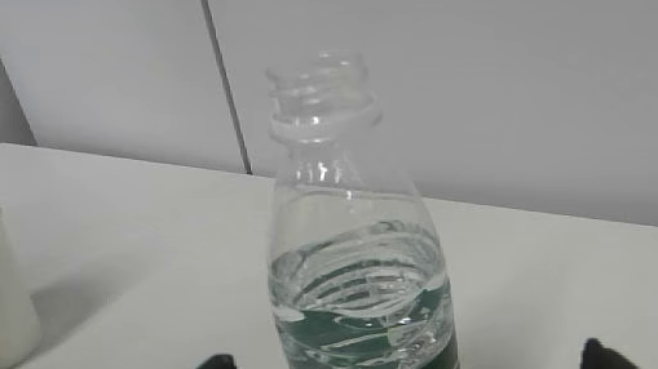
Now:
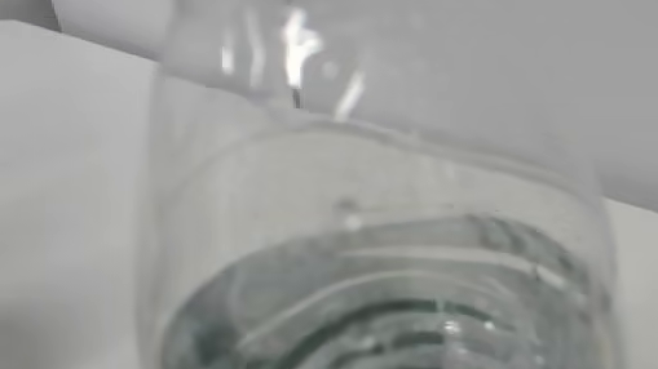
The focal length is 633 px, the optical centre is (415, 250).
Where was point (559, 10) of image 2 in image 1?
[415, 106]
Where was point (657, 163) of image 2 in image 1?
[494, 191]
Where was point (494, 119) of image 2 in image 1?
[389, 179]
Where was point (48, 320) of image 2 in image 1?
[115, 346]
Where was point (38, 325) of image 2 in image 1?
[109, 350]
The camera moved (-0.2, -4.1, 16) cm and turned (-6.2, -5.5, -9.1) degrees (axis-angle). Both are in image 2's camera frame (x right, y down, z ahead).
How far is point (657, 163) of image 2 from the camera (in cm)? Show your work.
Same point in image 1: (494, 191)
Lens distortion: small
Without the rotation = (494, 191) rotated by (6.2, 5.5, 9.1) degrees = (572, 138)
Disparity in x = 572 − 657 = -85 px
Pixels from centre = 572 − 415 = 157 px
Depth = (focal length × move right − pixels from centre × move ahead) / disparity = (633 × (-0.2) − 157 × 16) / (-85) = (-126.6 − 2512) / (-85) = -2638.6 / (-85) = 31.0 cm
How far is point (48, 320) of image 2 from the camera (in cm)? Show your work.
Same point in image 1: (115, 346)
Lens distortion: small
Without the rotation = (115, 346) rotated by (6.2, 5.5, 9.1) degrees = (182, 233)
Disparity in x = 182 − 48 = 134 px
Pixels from centre = 182 − 415 = -233 px
Depth = (focal length × move right − pixels from centre × move ahead) / disparity = (633 × (-0.2) − (-233) × 16) / 134 = (-126.6 − (-3728)) / 134 = 3601.4 / 134 = 26.9 cm
